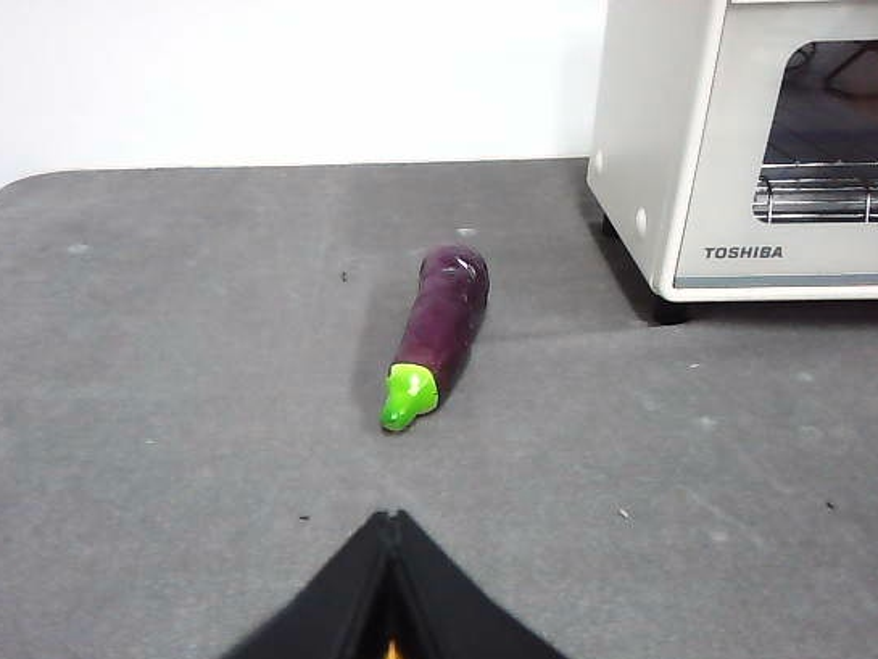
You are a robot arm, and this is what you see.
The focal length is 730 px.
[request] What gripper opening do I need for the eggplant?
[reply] approx. 3.9cm
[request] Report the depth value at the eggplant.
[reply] approx. 38.7cm
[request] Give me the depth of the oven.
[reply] approx. 36.5cm
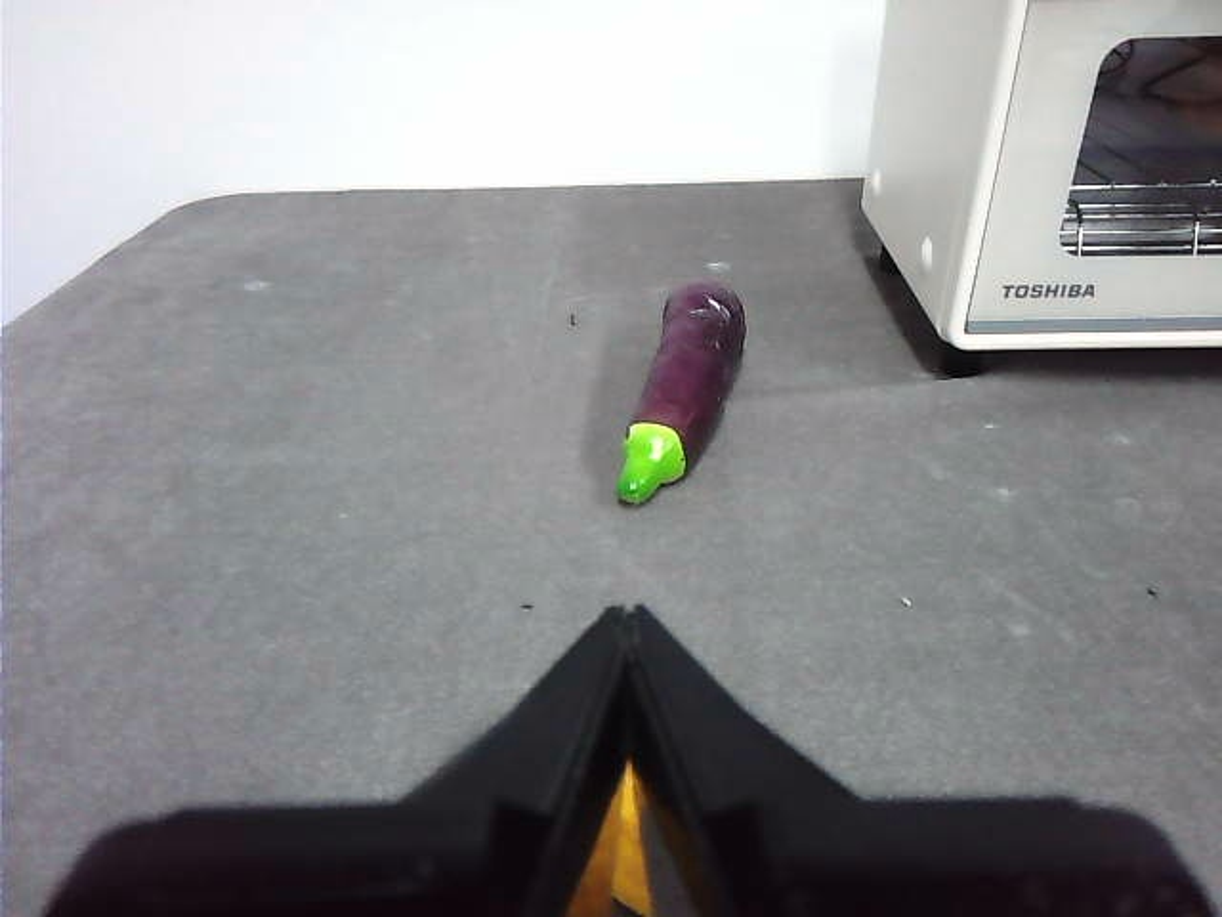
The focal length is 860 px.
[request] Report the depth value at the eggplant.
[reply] approx. 38.5cm
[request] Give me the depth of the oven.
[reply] approx. 36.4cm
